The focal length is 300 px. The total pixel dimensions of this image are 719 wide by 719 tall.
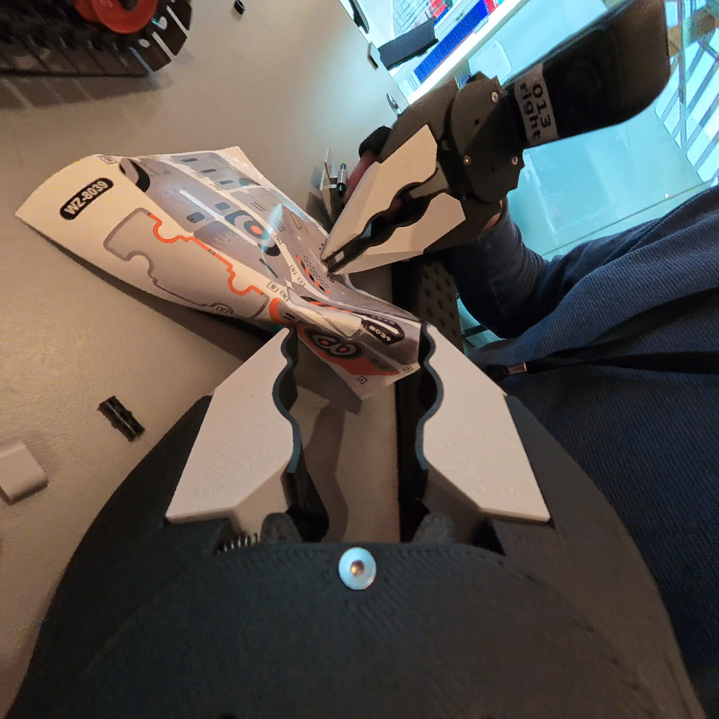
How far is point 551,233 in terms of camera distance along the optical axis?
118.15 inches

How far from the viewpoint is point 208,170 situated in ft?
0.512

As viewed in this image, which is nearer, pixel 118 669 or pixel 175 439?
pixel 118 669

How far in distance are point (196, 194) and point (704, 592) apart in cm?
34.1

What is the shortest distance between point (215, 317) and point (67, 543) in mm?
95

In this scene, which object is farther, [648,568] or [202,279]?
[648,568]

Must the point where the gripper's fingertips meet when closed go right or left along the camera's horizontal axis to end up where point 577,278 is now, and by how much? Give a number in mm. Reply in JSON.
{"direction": "right", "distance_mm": 249}

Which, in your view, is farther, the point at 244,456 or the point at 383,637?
the point at 244,456

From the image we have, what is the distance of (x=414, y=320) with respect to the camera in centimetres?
15.0

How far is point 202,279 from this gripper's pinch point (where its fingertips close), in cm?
7.3

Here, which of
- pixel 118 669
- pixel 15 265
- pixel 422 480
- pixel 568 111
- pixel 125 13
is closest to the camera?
pixel 118 669

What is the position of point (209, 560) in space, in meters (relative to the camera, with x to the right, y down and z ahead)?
(-0.025, 0.034, 0.050)

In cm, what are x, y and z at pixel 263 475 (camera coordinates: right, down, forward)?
(-2.2, 2.6, 6.8)

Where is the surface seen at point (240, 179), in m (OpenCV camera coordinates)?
(-0.066, -0.100, 0.168)

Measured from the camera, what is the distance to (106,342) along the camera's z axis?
0.365 feet

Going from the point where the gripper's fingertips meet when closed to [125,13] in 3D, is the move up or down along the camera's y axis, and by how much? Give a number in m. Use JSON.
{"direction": "up", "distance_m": 0.141}

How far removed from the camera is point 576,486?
66 mm

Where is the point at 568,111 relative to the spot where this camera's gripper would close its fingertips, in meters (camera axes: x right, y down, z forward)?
(0.115, -0.121, 0.014)

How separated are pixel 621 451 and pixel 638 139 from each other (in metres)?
3.885

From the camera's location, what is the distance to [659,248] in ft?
0.827

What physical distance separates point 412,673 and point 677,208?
42.7 cm

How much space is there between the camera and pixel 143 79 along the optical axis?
0.154 meters

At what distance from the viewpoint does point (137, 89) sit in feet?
0.491

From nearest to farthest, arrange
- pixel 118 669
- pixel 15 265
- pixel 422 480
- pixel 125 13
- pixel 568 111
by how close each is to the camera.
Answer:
1. pixel 118 669
2. pixel 422 480
3. pixel 15 265
4. pixel 125 13
5. pixel 568 111

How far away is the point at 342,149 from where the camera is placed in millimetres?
286

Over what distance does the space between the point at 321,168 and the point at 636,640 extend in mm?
295

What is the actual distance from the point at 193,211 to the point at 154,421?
0.088 meters
